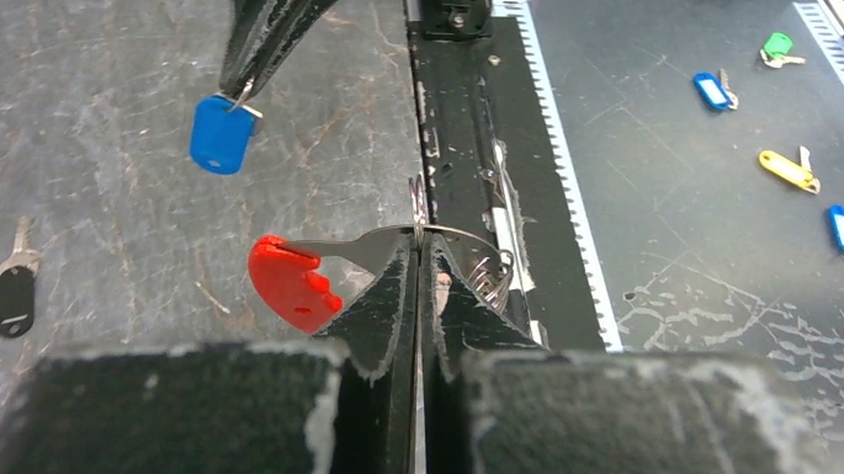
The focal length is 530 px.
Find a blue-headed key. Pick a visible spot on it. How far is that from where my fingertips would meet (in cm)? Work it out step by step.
Where the fingertips would meet: at (420, 247), depth ≈ 14.9 cm
Blue-headed key: at (224, 132), depth ≈ 19.5 cm
Ahead = object depth − fingertip depth = 19.5 − 14.9 = 4.6 cm
Right of the fingertips ≈ -7.3 cm
Down from the fingertips ≈ -3.6 cm
Total distance = √(ahead² + right² + down²) = √(4.6² + (-7.3)² + (-3.6)²) = 9.3 cm
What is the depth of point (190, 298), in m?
0.366
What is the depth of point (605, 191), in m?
0.457
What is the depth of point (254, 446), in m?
0.030
